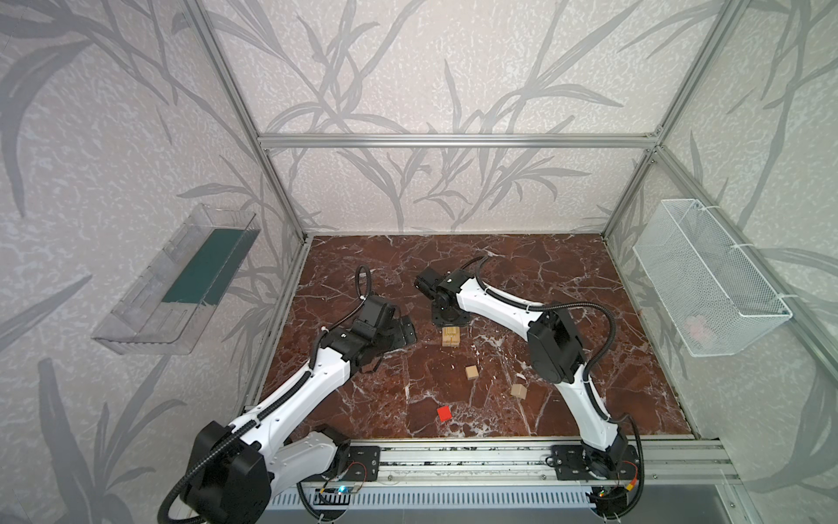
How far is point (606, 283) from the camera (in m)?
1.10
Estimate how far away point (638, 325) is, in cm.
99.9
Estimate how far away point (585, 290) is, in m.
1.08
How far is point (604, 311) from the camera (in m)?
0.54
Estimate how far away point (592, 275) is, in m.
1.12
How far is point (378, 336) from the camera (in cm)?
66.9
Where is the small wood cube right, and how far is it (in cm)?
(519, 390), 85.0 cm
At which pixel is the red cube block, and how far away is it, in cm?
(444, 414), 81.9 cm
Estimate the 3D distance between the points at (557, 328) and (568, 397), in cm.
13.3
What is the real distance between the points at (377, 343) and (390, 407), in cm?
28.1
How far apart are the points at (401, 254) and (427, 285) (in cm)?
42.6
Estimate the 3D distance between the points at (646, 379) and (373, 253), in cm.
94.0
